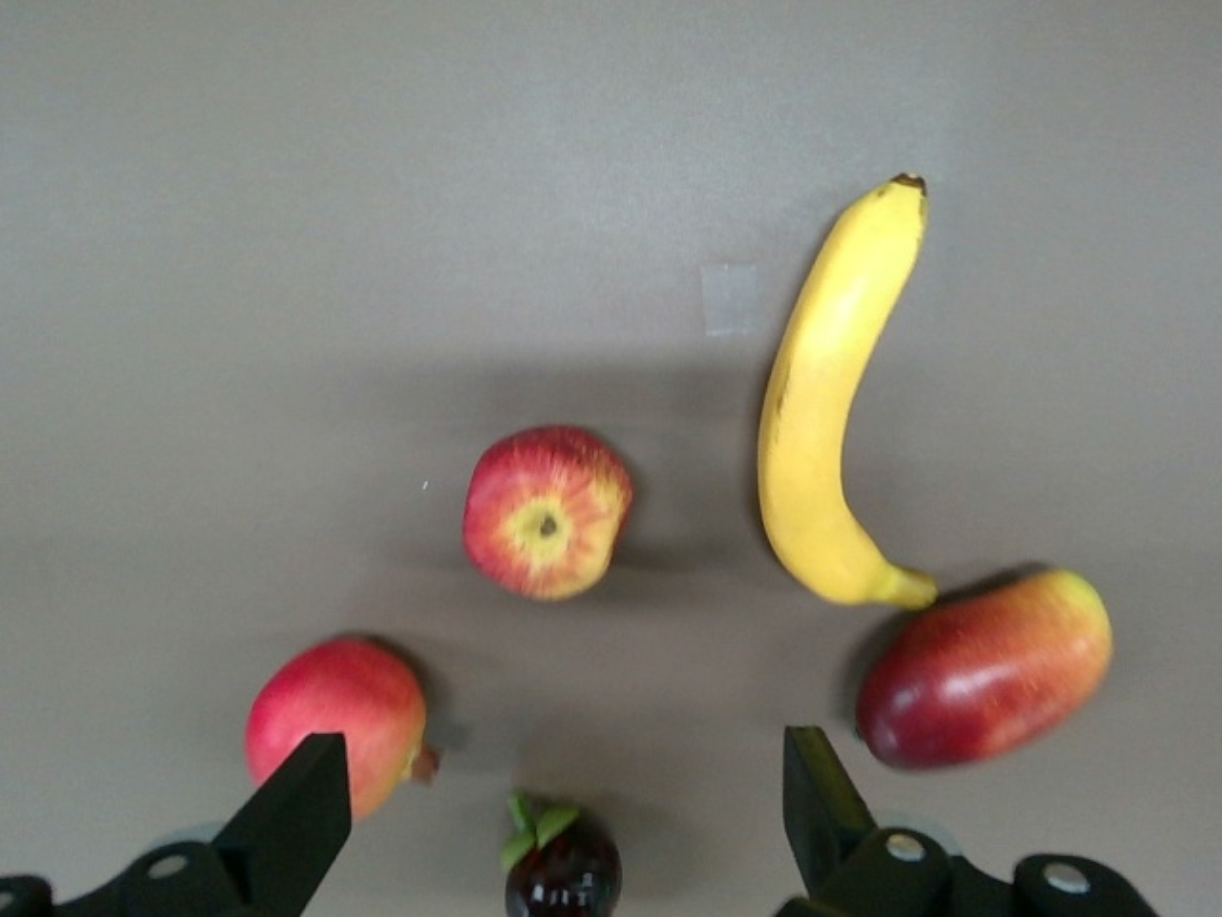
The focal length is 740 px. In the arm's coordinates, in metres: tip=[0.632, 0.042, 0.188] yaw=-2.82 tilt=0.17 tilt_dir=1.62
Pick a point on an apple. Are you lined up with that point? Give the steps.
Apple: at (547, 512)
Where the gripper would land: (605, 543)
Error right in the image ~ -0.022 m
Error up in the image ~ 0.012 m
Image right, in the arm's axes = (cos(yaw), sin(yaw)) = (cos(-2.82), sin(-2.82)) = (-0.949, -0.316)
Image up, in the arm's axes = (-sin(yaw), cos(yaw)) = (0.316, -0.949)
Move = error right * image right + error up * image up = -0.022 * (-0.949, -0.316) + 0.012 * (0.316, -0.949) = (0.025, -0.004) m
Goal = tip + move = (0.632, 0.042) + (0.025, -0.004) = (0.657, 0.038) m
Length of the move = sqrt(0.025**2 + (-0.004)**2) = 0.025 m
Lined up (within 0.02 m)? 0.025 >= 0.02, so no
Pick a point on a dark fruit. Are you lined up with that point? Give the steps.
Dark fruit: at (562, 870)
Where the gripper would land: (605, 543)
Error right in the image ~ -0.026 m
Error up in the image ~ -0.172 m
Image right, in the arm's axes = (cos(yaw), sin(yaw)) = (cos(-2.82), sin(-2.82)) = (-0.949, -0.316)
Image up, in the arm's axes = (-sin(yaw), cos(yaw)) = (0.316, -0.949)
Move = error right * image right + error up * image up = -0.026 * (-0.949, -0.316) + (-0.172) * (0.316, -0.949) = (-0.030, 0.171) m
Goal = tip + move = (0.632, 0.042) + (-0.030, 0.171) = (0.602, 0.213) m
Length of the move = sqrt((-0.030)**2 + 0.171**2) = 0.174 m
Lined up (within 0.02 m)? 0.174 >= 0.02, so no
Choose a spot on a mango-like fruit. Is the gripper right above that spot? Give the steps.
Mango-like fruit: at (984, 665)
Where the gripper would land: (605, 543)
Error right in the image ~ 0.159 m
Error up in the image ~ -0.061 m
Image right, in the arm's axes = (cos(yaw), sin(yaw)) = (cos(-2.82), sin(-2.82)) = (-0.949, -0.316)
Image up, in the arm's axes = (-sin(yaw), cos(yaw)) = (0.316, -0.949)
Move = error right * image right + error up * image up = 0.159 * (-0.949, -0.316) + (-0.061) * (0.316, -0.949) = (-0.170, 0.008) m
Goal = tip + move = (0.632, 0.042) + (-0.170, 0.008) = (0.462, 0.050) m
Length of the move = sqrt((-0.170)**2 + 0.008**2) = 0.170 m
Lined up (within 0.02 m)? 0.170 >= 0.02, so no
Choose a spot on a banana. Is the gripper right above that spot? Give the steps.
Banana: at (833, 411)
Where the gripper would land: (605, 543)
Error right in the image ~ 0.093 m
Error up in the image ~ 0.045 m
Image right, in the arm's axes = (cos(yaw), sin(yaw)) = (cos(-2.82), sin(-2.82)) = (-0.949, -0.316)
Image up, in the arm's axes = (-sin(yaw), cos(yaw)) = (0.316, -0.949)
Move = error right * image right + error up * image up = 0.093 * (-0.949, -0.316) + 0.045 * (0.316, -0.949) = (-0.074, -0.072) m
Goal = tip + move = (0.632, 0.042) + (-0.074, -0.072) = (0.558, -0.030) m
Length of the move = sqrt((-0.074)**2 + (-0.072)**2) = 0.103 m
Lined up (within 0.02 m)? 0.103 >= 0.02, so no
